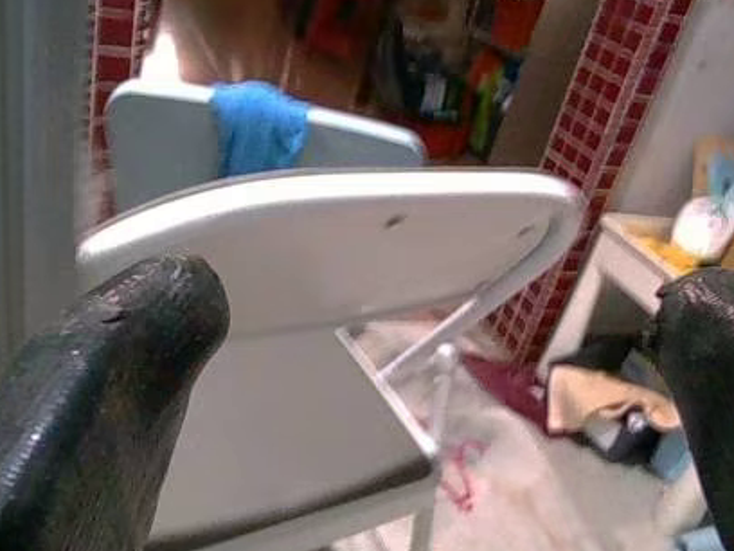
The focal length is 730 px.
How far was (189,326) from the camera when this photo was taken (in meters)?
0.089

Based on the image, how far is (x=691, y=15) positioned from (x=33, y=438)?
151.3 cm

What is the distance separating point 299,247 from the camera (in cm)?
42.6

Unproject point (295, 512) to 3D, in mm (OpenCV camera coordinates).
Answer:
(-61, 204, 629)

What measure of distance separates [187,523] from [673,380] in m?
0.546

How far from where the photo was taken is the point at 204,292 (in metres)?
0.094

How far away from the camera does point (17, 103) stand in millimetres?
262

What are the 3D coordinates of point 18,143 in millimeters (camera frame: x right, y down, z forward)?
(-130, -49, 270)

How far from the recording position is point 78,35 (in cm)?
27.1

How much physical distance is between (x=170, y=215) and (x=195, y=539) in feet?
1.047

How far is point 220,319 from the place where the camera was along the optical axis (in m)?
0.098

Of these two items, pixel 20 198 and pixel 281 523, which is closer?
pixel 20 198

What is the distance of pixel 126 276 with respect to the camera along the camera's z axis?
0.089 metres

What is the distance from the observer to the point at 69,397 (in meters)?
0.066

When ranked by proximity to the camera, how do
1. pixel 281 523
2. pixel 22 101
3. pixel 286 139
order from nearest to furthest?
pixel 22 101
pixel 281 523
pixel 286 139

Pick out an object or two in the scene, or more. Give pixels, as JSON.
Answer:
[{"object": "folding chair", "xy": [324, 312]}]

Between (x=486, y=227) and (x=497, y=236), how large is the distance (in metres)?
0.025

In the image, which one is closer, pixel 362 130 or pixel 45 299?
pixel 45 299
